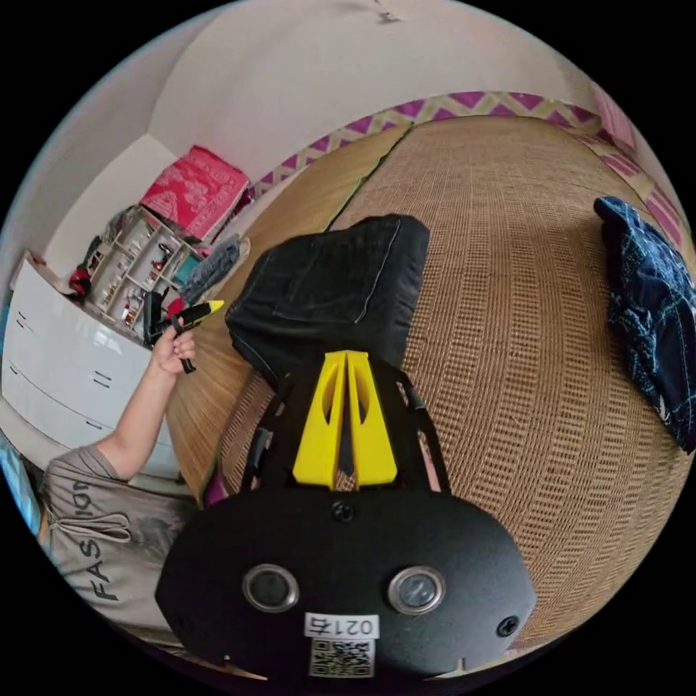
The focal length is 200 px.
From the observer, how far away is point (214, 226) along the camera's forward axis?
6.840 ft

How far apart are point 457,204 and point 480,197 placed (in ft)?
0.175

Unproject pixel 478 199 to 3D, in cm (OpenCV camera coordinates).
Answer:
(25.8, -31.3, 30.0)

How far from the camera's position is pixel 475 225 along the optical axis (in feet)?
0.928

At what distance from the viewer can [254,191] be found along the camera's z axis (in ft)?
7.547

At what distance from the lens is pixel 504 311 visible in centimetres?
21.2

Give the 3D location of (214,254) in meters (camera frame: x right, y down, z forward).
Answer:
(-0.706, -0.520, 0.857)

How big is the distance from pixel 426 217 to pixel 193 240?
3124 millimetres

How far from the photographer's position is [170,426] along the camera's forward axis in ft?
1.914

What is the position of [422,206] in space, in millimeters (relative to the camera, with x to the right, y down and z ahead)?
(155, -324, 369)

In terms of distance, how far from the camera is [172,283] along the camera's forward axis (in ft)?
7.336

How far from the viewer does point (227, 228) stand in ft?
7.461

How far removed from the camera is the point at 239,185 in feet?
6.674

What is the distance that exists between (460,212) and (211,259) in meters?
1.112

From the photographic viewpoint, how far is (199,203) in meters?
1.822
